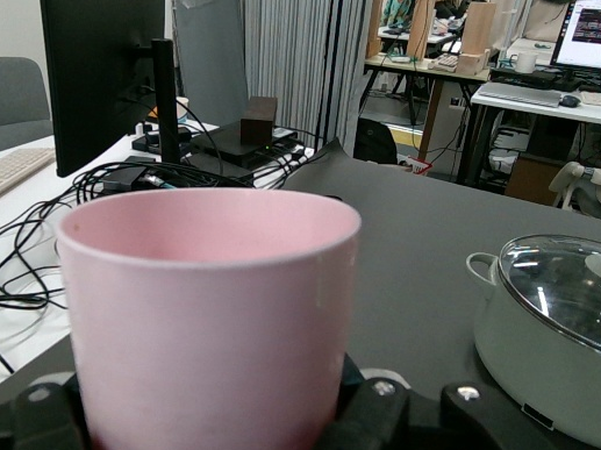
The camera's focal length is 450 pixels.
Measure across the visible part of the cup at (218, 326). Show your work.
Physical size: about 5.9 cm
Endpoints: (71, 326), (346, 326)
Size in pixels = 346 - 71 = 275 px
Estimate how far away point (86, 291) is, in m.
0.086
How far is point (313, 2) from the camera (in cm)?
227.0
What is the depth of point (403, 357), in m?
0.595
